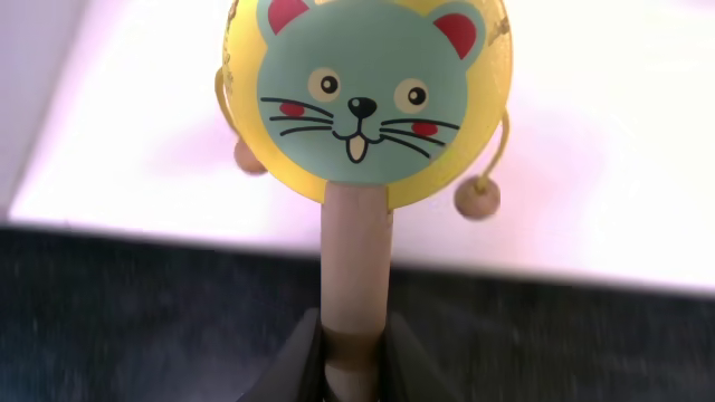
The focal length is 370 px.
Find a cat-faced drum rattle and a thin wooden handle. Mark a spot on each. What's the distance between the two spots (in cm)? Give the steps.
Cat-faced drum rattle: at (363, 83), depth ≈ 7.5 cm
Thin wooden handle: at (355, 222), depth ≈ 8.2 cm
Offset across the image ≈ 2.9 cm
Depth offset = 8.2 − 7.5 = 0.7 cm
Total distance = √(offset across the image² + depth offset²) = √(2.9² + 0.7²) = 3.0 cm
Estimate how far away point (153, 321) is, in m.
0.206
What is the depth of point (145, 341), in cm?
20.3
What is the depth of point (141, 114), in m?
0.147
